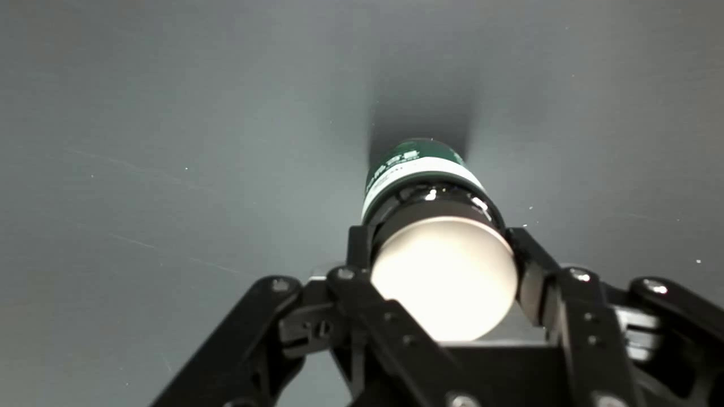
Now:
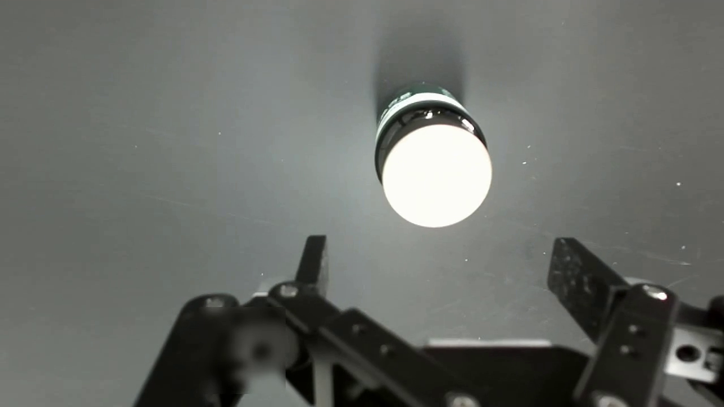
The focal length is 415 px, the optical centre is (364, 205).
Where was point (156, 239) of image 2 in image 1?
[114, 282]
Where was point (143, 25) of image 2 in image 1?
[119, 47]
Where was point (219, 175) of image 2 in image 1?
[190, 216]
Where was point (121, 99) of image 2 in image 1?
[88, 126]
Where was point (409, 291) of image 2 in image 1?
hidden
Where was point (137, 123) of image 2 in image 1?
[103, 153]
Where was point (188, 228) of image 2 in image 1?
[151, 272]
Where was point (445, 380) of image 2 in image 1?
on the gripper
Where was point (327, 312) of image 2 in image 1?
on the gripper
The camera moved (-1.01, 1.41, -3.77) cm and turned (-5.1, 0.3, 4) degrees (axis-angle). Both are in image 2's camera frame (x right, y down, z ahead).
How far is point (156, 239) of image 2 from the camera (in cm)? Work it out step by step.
Match in image 1: (114, 282)
Lens distortion: small
Corrected for the turn = (114, 282) rotated by (5.1, -0.3, -4) degrees = (119, 262)
Disparity in x = 119 - 156 = -37 px
Pixels from centre = 119 - 364 = -245 px
Depth = (focal length * move right - pixels from centre * move ahead) / disparity = (415 * (-1.01) - (-245) * (-3.77)) / (-37) = (-419.15 - 923.65) / (-37) = -1342.8 / (-37) = 36.3 cm
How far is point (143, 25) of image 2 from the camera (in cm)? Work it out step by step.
Match in image 1: (119, 47)
Lens distortion: small
Corrected for the turn = (119, 47) rotated by (5.1, -0.3, -4) degrees = (95, 21)
Disparity in x = 95 - 143 = -48 px
Pixels from centre = 95 - 364 = -269 px
Depth = (focal length * move right - pixels from centre * move ahead) / disparity = (415 * (-1.01) - (-269) * (-3.77)) / (-48) = (-419.15 - 1014.13) / (-48) = -1433.28 / (-48) = 29.9 cm
